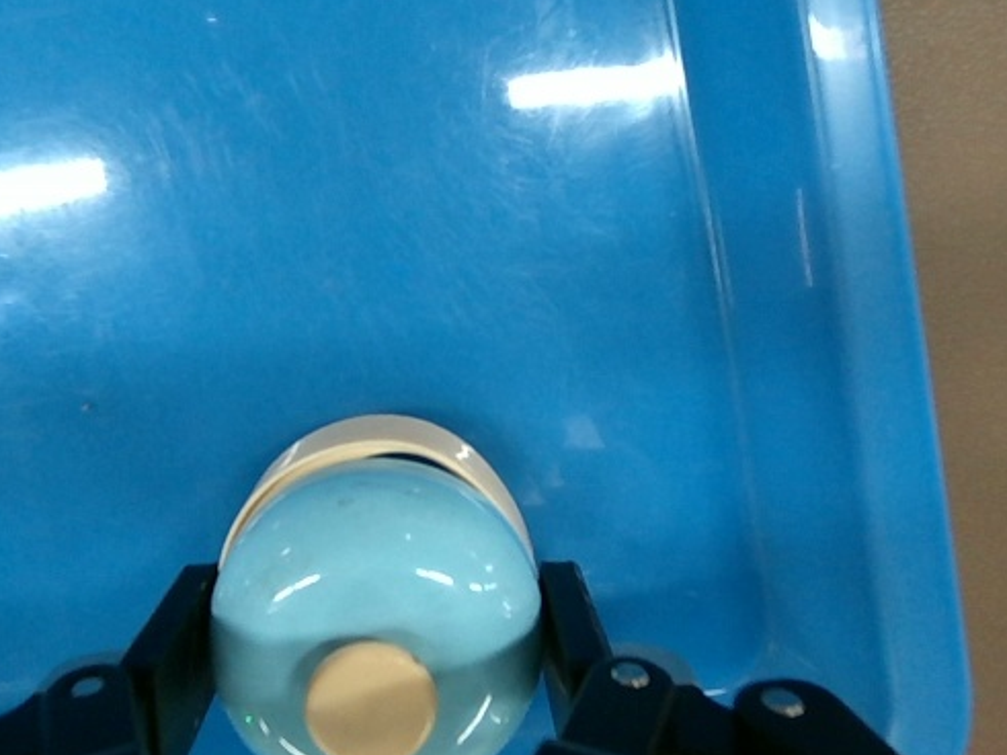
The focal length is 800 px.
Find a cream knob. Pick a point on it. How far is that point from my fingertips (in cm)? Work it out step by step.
Where the fingertips would meet: pixel (378, 595), depth ≈ 16.4 cm
Cream knob: pixel (372, 708), depth ≈ 11.5 cm
Ahead = object depth − fingertip depth = 11.5 − 16.4 = -4.9 cm
Right of the fingertips ≈ 0.2 cm
Down from the fingertips ≈ -0.1 cm
Straight-line distance = √(ahead² + right² + down²) = √((-4.9)² + 0.2² + (-0.1)²) = 4.9 cm
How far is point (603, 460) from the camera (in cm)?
16.5
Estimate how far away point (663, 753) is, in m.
0.10
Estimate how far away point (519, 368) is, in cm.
16.4
